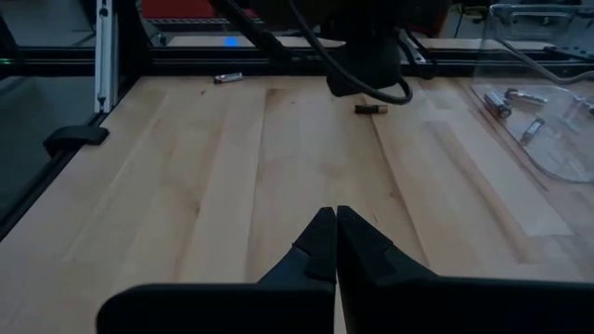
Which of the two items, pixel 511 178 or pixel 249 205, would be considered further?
pixel 511 178

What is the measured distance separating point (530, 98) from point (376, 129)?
0.237 m

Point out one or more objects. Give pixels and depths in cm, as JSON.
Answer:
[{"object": "battery", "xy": [372, 109], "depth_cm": 39.1}]

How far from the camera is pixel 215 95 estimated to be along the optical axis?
1.386 feet

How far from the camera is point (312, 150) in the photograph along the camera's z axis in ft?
1.084

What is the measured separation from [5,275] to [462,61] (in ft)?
1.947

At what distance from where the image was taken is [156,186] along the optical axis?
286 millimetres

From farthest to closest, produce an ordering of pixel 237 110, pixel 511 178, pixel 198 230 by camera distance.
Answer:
1. pixel 237 110
2. pixel 511 178
3. pixel 198 230

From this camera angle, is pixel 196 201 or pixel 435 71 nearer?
pixel 196 201

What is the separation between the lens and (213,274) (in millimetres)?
219

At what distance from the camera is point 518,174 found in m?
0.306

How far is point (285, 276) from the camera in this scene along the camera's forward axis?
6.0cm

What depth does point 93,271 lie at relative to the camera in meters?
0.219

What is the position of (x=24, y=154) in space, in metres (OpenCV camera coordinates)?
(-0.296, -0.014, 0.321)

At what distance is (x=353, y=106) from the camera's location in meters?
0.406

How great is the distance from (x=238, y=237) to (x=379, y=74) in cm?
17.4

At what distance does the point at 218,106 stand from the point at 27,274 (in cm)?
25.9

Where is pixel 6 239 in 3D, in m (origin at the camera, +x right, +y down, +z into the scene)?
(-0.233, 0.057, 0.238)
